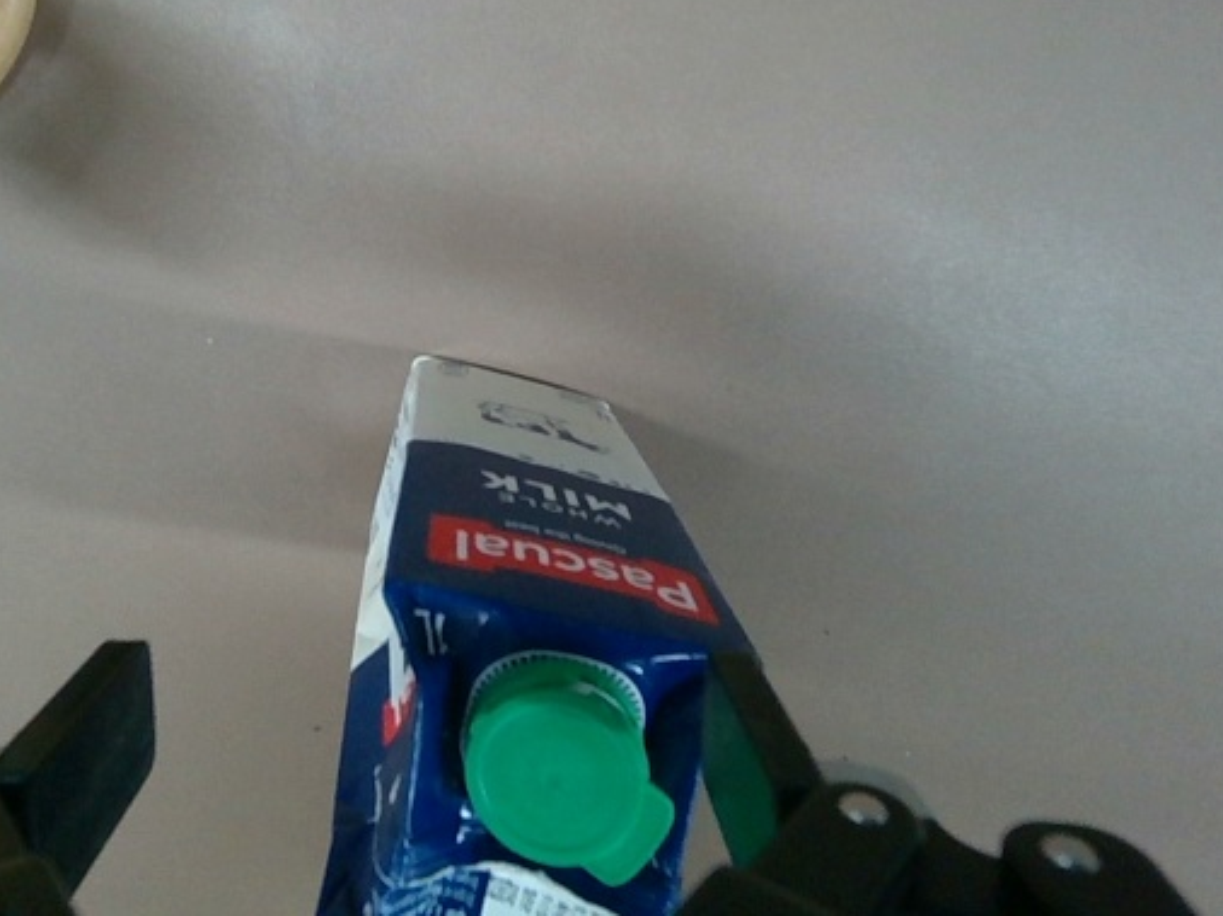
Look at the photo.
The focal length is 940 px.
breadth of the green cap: 3.0 cm
